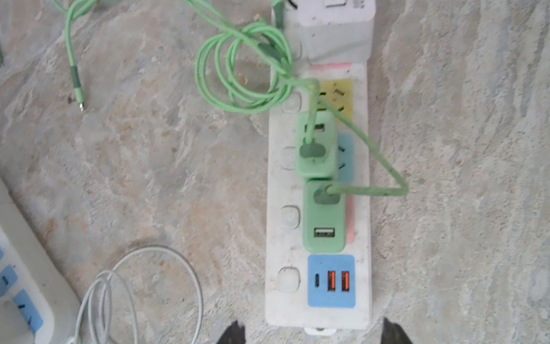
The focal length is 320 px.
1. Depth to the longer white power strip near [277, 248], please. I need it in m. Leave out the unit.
0.246
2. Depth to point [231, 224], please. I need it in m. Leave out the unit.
0.291
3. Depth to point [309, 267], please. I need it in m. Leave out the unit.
0.239
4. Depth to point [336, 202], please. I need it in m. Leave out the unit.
0.192
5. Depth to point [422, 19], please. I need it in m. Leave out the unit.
0.272
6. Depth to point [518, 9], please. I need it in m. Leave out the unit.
0.253
